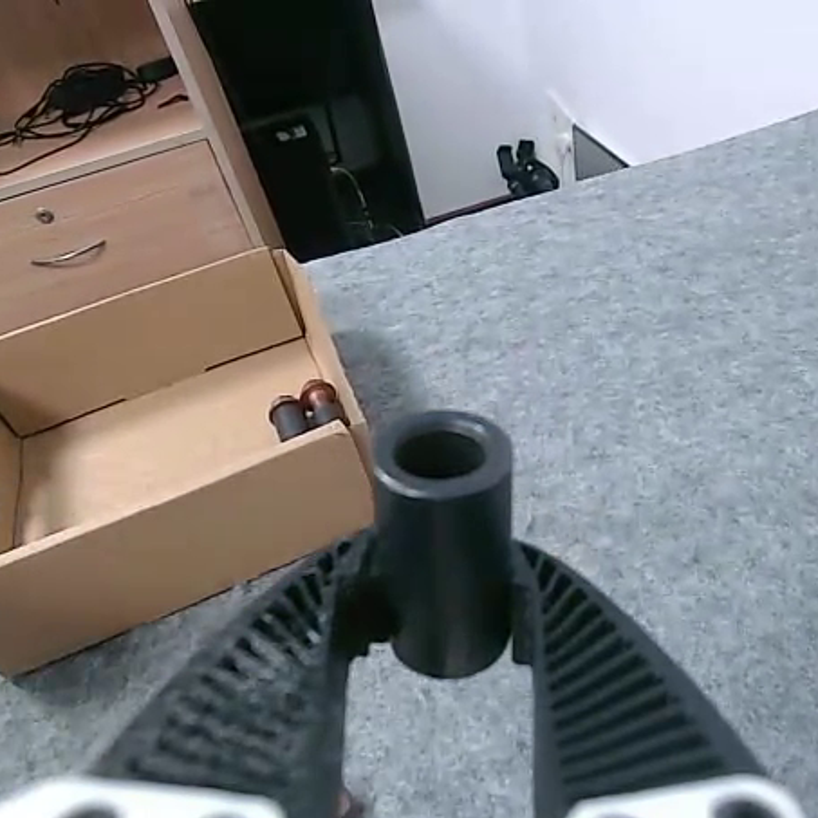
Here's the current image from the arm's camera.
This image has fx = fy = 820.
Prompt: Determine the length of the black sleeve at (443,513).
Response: Around 4.2 centimeters.

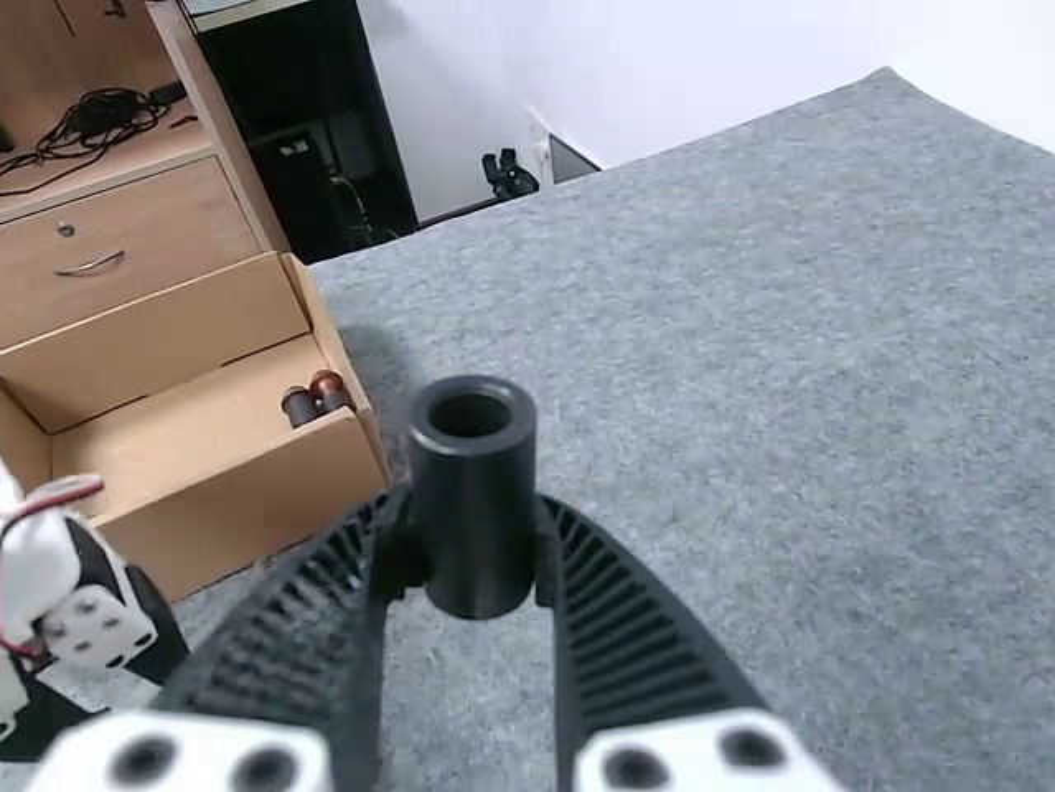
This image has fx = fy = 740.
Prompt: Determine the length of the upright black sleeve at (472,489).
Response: Around 4.3 centimeters.

